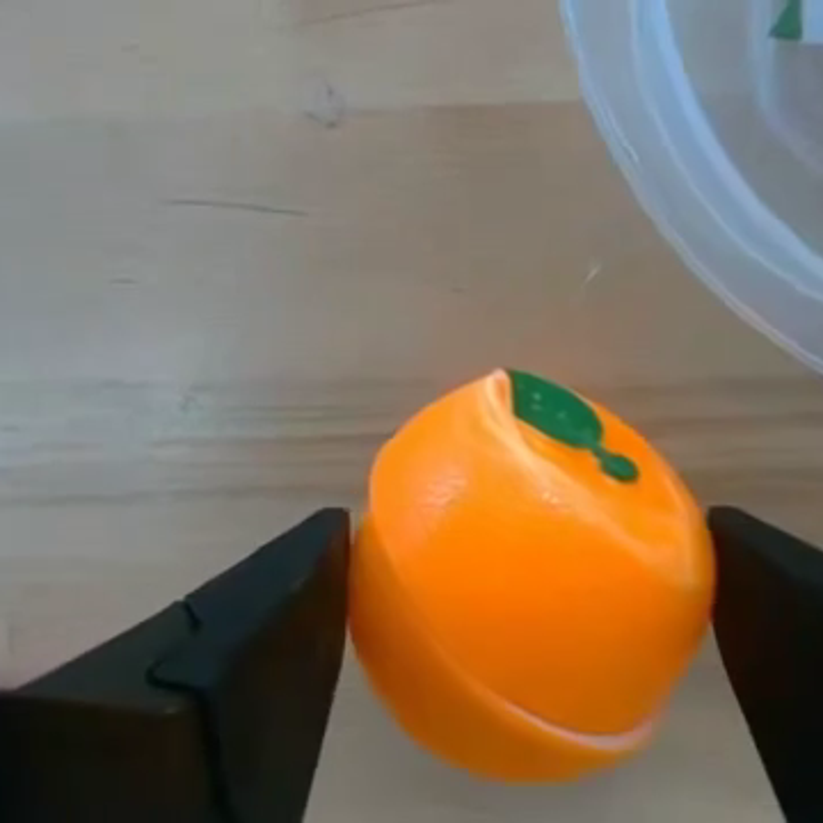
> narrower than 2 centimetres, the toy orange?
No
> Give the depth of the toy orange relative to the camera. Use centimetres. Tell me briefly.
9.1 centimetres from the camera.
